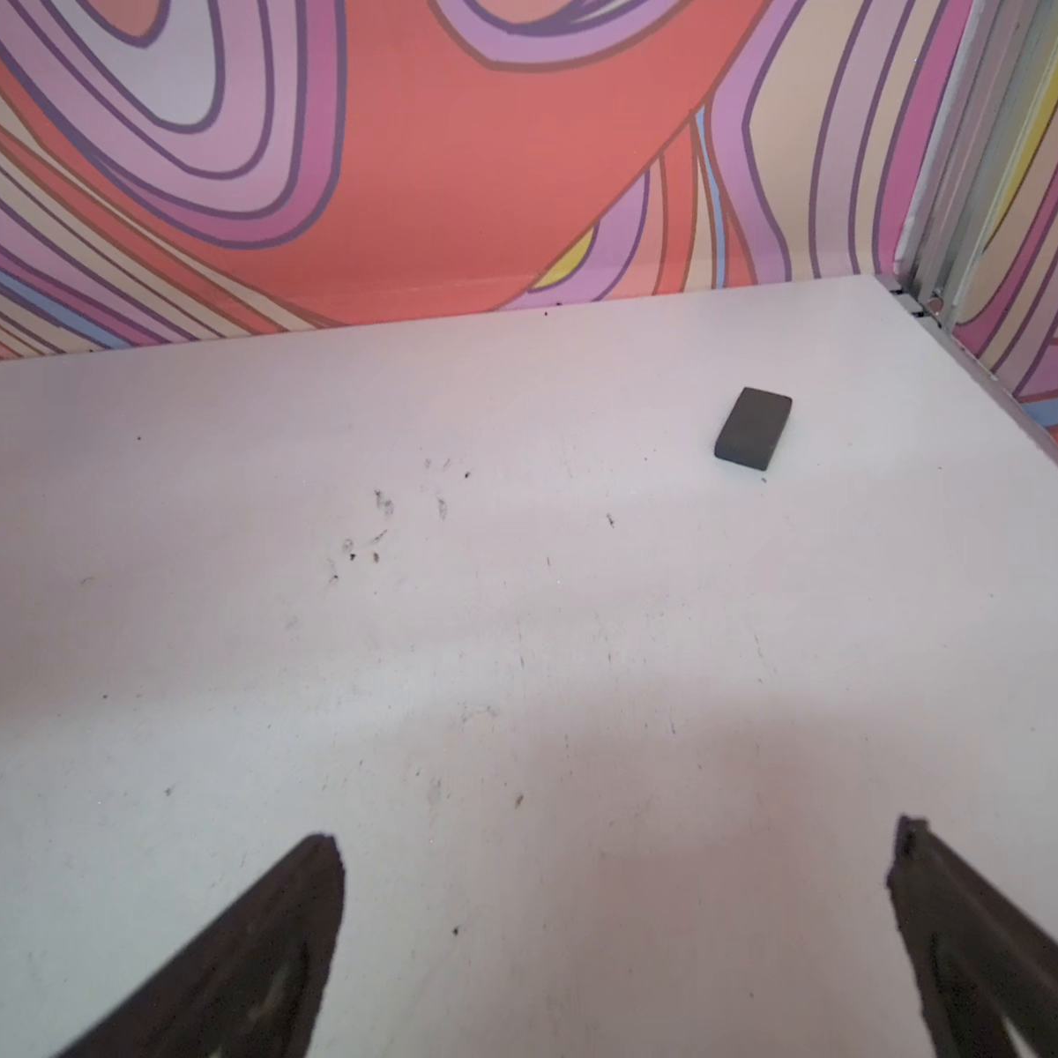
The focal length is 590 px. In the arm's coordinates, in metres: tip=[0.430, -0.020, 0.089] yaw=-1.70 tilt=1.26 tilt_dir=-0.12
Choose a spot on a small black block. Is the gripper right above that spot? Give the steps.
Small black block: at (756, 424)
Going straight down, the gripper lands at: (610, 974)
Error right in the image ~ 0.073 m
Error up in the image ~ 0.199 m
Image right, in the arm's axes = (cos(yaw), sin(yaw)) = (cos(-1.70), sin(-1.70)) = (-0.129, -0.992)
Image up, in the arm's axes = (-sin(yaw), cos(yaw)) = (0.992, -0.129)
Move = error right * image right + error up * image up = 0.073 * (-0.129, -0.992) + 0.199 * (0.992, -0.129) = (0.188, -0.098) m
Target = tip + move = (0.430, -0.020) + (0.188, -0.098) = (0.618, -0.118) m
Distance to move = sqrt(0.188**2 + (-0.098)**2) = 0.212 m
Lined up (within 0.02 m)? 0.212 >= 0.02, so no
